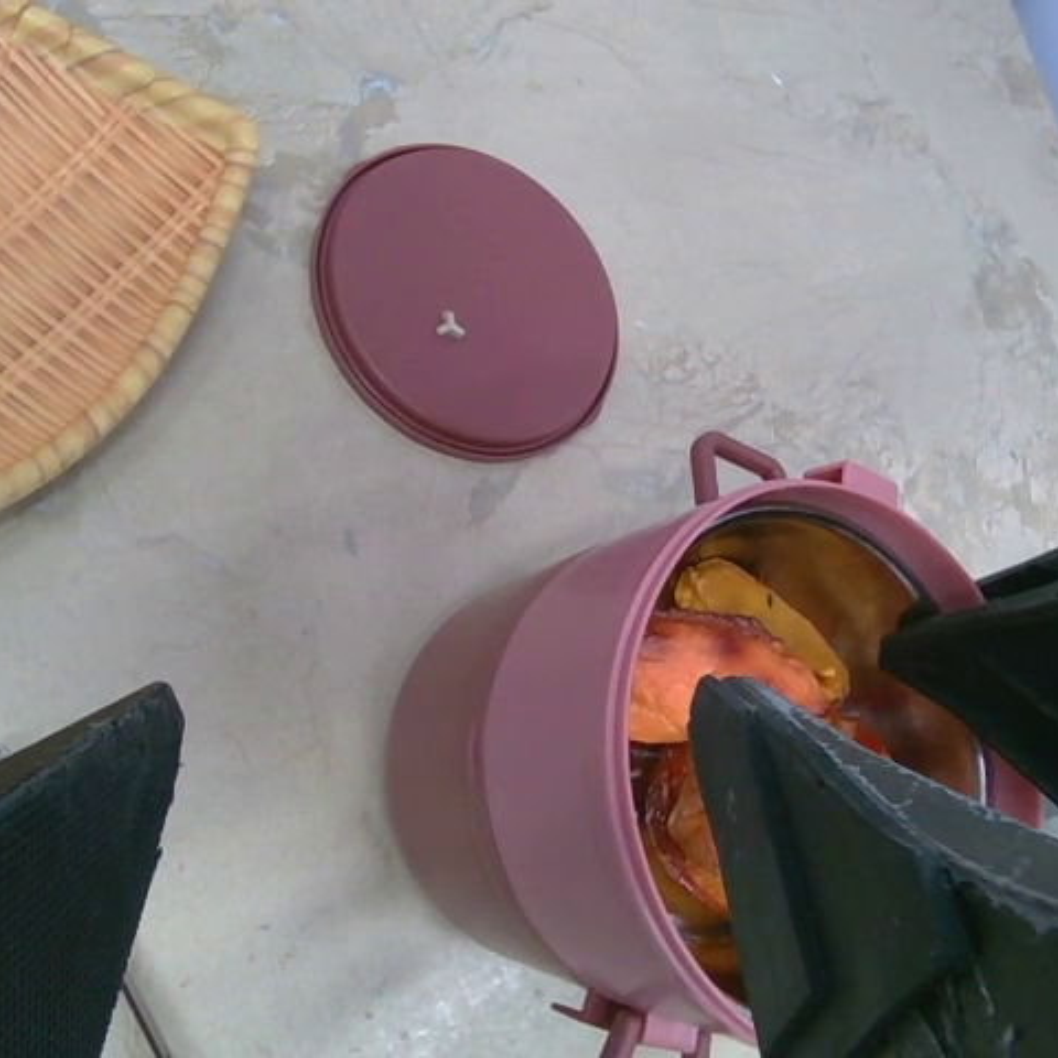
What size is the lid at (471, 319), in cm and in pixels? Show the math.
Physical size ≈ 14.1 cm
Edge pixels: (389, 153), (537, 451)
Size in pixels = √((537 - 389)² + (451 - 153)²) = 333 px
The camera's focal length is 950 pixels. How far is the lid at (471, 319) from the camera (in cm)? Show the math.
Distance from the camera = focal length · physical size / size in pixels = 950 · 14.1 / 333 = 40.2 cm
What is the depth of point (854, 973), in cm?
9.1
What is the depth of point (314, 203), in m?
0.389
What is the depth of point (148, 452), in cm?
33.6
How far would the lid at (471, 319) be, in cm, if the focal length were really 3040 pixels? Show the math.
Distance from the camera = focal length · physical size / size in pixels = 3040 · 14.1 / 333 = 128.7 cm
